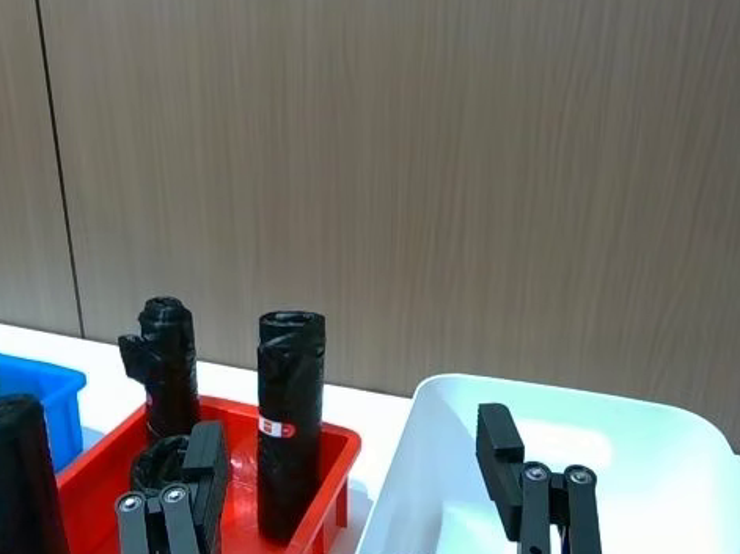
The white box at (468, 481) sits 48.1cm from the camera.
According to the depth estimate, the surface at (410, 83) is 53.3cm from the camera.
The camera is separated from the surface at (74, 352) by 70.3cm.
